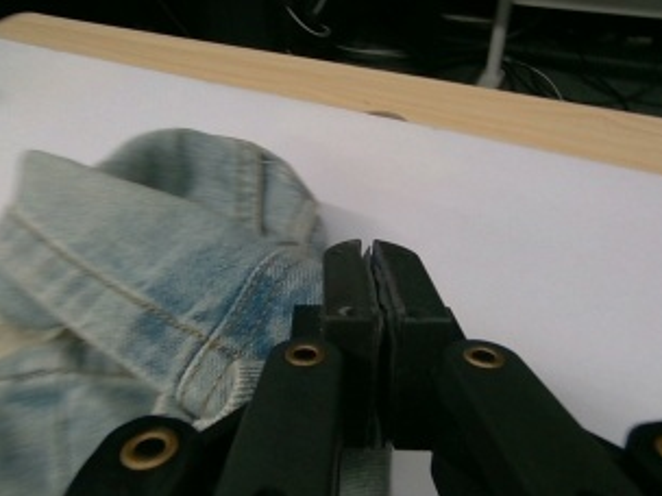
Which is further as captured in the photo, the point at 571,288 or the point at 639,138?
the point at 639,138

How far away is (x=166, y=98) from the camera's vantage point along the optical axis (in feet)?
1.274

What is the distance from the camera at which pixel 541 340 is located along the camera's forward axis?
21.7cm

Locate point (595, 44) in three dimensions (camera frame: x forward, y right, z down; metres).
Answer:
(1.679, 0.935, -0.721)

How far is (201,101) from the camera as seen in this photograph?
38.2cm

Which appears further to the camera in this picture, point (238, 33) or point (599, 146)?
point (238, 33)

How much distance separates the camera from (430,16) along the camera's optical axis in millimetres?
1466

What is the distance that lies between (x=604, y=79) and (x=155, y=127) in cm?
162.7

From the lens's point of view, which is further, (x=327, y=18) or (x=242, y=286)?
(x=327, y=18)

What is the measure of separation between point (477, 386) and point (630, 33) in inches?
80.22

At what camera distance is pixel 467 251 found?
0.837ft

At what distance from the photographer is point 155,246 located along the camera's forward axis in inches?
6.18

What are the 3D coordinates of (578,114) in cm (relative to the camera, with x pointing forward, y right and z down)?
(35.9, 18.6, -10.1)

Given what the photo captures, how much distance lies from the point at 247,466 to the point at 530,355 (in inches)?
7.52

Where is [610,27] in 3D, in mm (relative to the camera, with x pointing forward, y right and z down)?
(1655, 974, -771)

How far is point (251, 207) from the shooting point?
0.199 meters

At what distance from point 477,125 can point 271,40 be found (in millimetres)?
1223

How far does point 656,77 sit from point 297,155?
167.7 centimetres

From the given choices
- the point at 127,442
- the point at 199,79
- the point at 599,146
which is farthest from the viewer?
the point at 199,79

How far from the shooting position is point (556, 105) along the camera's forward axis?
368 mm

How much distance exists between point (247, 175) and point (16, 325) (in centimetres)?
10.7

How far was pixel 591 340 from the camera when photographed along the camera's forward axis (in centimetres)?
21.5

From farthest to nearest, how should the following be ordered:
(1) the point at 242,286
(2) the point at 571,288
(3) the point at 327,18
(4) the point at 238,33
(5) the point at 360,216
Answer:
(3) the point at 327,18 → (4) the point at 238,33 → (5) the point at 360,216 → (2) the point at 571,288 → (1) the point at 242,286
